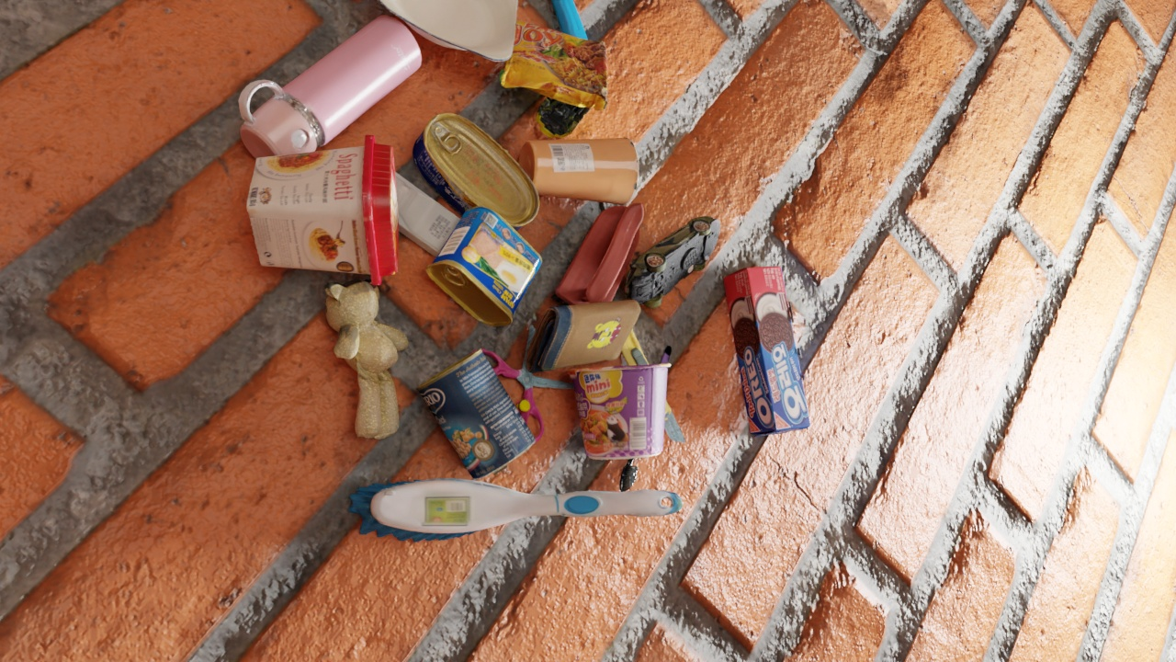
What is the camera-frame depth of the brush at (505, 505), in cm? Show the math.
Edges: (361, 525), (680, 497)
Real size parallel to the image plane: about 31.4 cm
Size in the image = sqrt((680 - 361)^2 + (525 - 497)^2) = 320 px
Focal length: about 840 px
Distance from the camera = focal length * real size / size in the image = 840 * 31.4 / 320 = 82.4 cm
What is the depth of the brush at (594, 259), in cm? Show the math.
Edges: (633, 204), (579, 303)
Real size parallel to the image plane: about 12.8 cm
Size in the image = sqrt((633 - 579)^2 + (303 - 204)^2) = 113 px
Distance from the camera = focal length * real size / size in the image = 840 * 12.8 / 113 = 95.2 cm
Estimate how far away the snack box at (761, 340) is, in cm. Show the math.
Edges: (752, 267), (781, 432)
Real size parallel to the image plane: about 20.8 cm
Size in the image = sqrt((781 - 752)^2 + (432 - 267)^2) = 168 px
Distance from the camera = focal length * real size / size in the image = 840 * 20.8 / 168 = 104.0 cm
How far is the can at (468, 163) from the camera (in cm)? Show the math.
Edges: (425, 128), (529, 222)
Real size parallel to the image plane: about 15.2 cm
Size in the image = sqrt((529 - 425)^2 + (222 - 128)^2) = 140 px
Distance from the camera = focal length * real size / size in the image = 840 * 15.2 / 140 = 91.2 cm
